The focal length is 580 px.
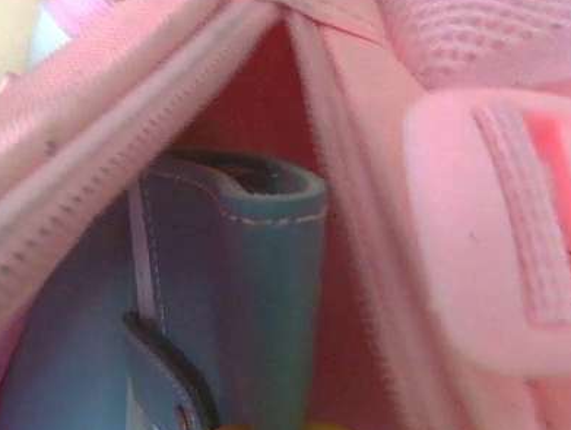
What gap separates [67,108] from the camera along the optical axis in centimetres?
7.5

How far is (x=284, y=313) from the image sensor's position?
0.08m

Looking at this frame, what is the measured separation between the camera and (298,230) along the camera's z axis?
0.08 metres

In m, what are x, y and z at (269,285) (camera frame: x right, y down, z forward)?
(-0.002, 0.010, 0.077)

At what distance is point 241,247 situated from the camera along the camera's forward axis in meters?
0.08

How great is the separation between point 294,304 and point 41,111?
0.137 feet

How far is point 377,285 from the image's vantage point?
9.0cm

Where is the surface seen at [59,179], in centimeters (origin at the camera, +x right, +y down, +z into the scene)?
(-2.9, -0.4, 7.2)

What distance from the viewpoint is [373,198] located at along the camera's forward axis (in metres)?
0.09

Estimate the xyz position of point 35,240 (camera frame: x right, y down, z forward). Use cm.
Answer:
(-3.1, 0.3, 7.0)

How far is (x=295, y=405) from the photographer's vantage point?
0.258ft

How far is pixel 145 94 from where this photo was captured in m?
0.08

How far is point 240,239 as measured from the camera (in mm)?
77
